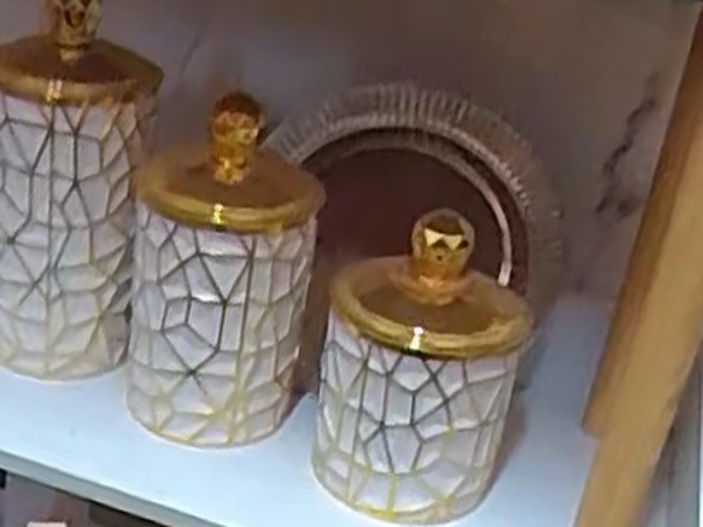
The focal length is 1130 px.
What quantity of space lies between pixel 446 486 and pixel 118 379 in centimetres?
21.3

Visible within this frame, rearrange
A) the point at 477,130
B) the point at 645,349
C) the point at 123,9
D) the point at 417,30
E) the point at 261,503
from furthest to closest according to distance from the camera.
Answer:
the point at 123,9 > the point at 417,30 > the point at 477,130 > the point at 261,503 > the point at 645,349

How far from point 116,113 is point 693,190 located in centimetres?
31.9

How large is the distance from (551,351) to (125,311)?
0.274 metres

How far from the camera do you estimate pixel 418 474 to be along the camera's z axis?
1.951ft

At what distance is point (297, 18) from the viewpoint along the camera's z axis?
3.013 ft

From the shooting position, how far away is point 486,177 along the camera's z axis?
0.794 m

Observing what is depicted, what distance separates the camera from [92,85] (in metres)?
0.631

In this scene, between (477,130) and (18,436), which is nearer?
(18,436)

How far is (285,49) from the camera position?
39.09 inches

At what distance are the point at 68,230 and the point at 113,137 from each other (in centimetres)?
6.3

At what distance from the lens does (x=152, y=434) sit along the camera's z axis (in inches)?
25.39

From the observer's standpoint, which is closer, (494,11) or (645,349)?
(645,349)

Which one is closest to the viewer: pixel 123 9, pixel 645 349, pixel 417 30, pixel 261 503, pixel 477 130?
pixel 645 349

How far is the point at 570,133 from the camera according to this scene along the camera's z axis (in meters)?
0.993

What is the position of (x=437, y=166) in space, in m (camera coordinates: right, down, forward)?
(0.058, -0.067, 0.794)

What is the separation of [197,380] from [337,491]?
0.324 ft

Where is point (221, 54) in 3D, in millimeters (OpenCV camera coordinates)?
(-120, -192, 1030)

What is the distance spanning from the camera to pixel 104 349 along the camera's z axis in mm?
694

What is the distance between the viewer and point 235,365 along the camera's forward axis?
0.621m

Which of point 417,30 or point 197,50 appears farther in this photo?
point 197,50

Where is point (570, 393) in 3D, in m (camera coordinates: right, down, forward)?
(0.137, 0.082, 0.734)

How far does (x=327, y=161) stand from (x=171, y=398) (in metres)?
0.251
